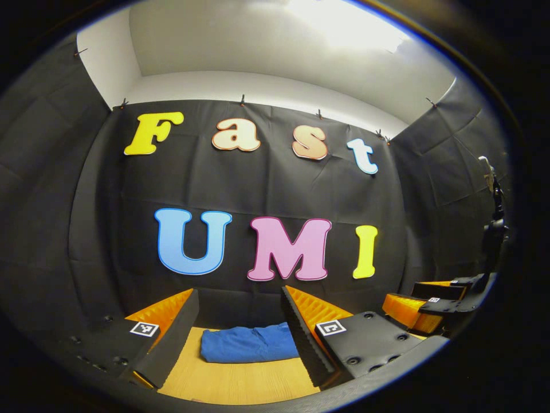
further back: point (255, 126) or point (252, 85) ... Point (252, 85)
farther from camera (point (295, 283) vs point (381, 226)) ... Point (381, 226)
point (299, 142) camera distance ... 86.7 cm
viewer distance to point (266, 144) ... 80.7 cm
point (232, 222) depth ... 71.6 cm
